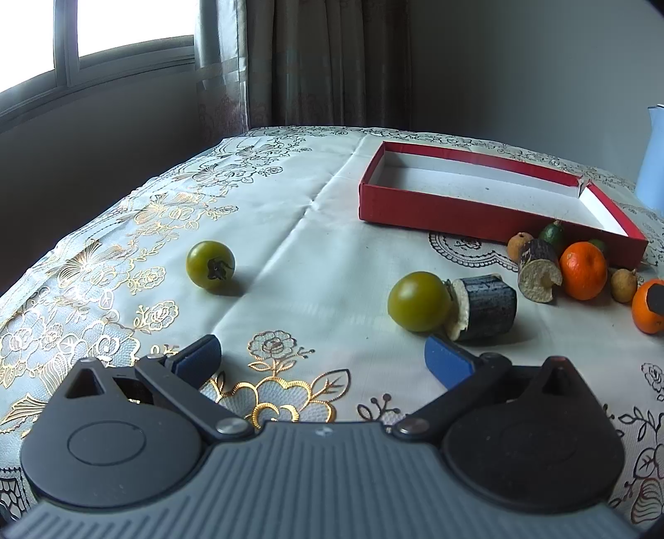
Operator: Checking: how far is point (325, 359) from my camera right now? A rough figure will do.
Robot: 15 centimetres
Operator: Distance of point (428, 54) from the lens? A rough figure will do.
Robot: 103 centimetres
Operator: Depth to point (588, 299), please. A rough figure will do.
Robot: 17 centimetres
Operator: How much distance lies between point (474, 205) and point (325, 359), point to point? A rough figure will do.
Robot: 17 centimetres
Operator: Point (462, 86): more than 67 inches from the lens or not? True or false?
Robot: false
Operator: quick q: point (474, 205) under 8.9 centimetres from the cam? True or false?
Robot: false
